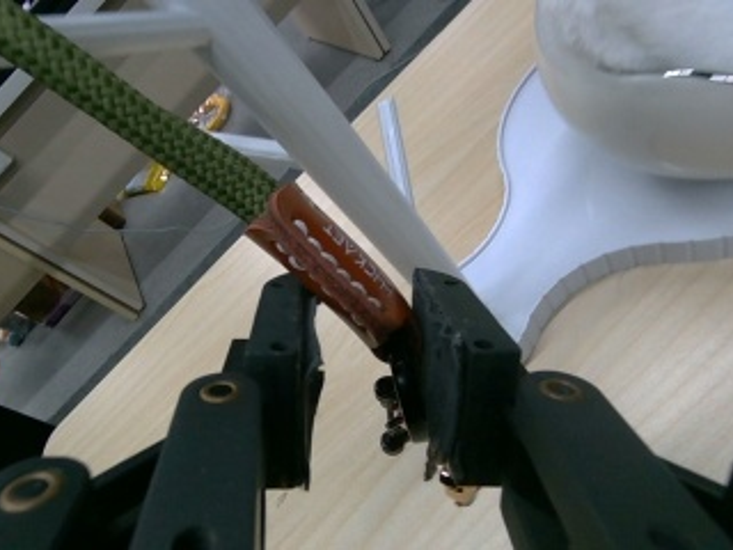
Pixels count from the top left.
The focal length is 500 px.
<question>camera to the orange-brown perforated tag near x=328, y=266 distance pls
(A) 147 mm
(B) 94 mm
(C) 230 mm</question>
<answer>B</answer>
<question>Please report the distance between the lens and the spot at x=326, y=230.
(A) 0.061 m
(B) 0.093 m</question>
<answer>B</answer>
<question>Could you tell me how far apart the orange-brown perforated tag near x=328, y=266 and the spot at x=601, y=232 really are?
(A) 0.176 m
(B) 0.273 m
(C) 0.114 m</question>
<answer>A</answer>
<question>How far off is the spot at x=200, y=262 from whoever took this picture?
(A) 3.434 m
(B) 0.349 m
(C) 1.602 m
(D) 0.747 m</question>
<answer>C</answer>
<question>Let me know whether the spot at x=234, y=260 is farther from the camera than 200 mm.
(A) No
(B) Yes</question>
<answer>B</answer>
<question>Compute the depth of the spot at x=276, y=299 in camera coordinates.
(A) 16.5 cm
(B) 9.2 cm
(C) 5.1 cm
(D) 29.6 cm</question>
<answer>B</answer>
